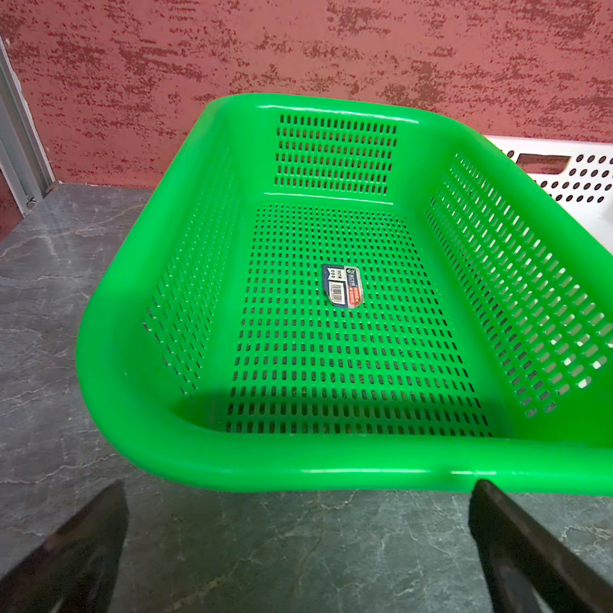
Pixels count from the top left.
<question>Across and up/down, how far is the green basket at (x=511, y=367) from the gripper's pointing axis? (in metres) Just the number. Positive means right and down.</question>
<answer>[0.142, 0.050]</answer>
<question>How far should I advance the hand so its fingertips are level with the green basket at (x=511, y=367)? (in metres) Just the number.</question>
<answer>0.124</answer>
